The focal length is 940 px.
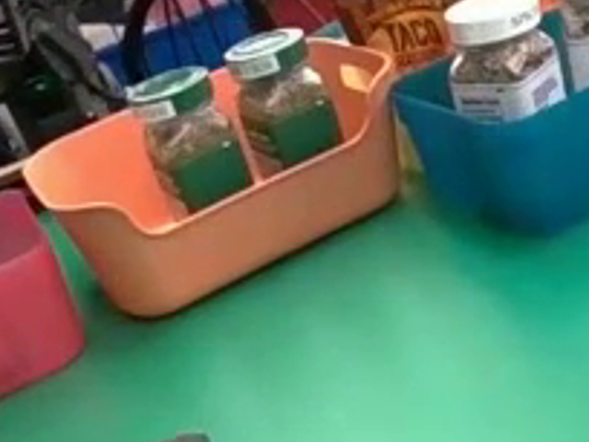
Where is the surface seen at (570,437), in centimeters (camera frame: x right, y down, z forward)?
(10.1, 7.9, 32.8)

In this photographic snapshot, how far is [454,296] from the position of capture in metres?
0.44

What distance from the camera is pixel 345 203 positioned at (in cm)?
52.7

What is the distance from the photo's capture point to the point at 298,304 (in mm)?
482

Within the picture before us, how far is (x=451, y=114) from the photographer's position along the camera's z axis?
0.47 metres

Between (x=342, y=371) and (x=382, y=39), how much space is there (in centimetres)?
23.5

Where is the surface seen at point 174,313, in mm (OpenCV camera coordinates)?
(-64, 51, 517)

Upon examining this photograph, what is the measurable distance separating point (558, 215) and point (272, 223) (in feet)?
0.50

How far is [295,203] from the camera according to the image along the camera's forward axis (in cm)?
51.3

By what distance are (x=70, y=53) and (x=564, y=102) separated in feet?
1.36

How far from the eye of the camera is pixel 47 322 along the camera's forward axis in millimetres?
493

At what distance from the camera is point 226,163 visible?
506 millimetres

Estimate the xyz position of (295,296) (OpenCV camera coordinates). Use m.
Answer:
(0.002, 0.040, 0.489)

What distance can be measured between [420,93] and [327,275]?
0.12 m

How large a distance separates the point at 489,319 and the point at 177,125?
191mm

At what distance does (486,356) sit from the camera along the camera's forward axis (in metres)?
0.39

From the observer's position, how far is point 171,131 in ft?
1.62
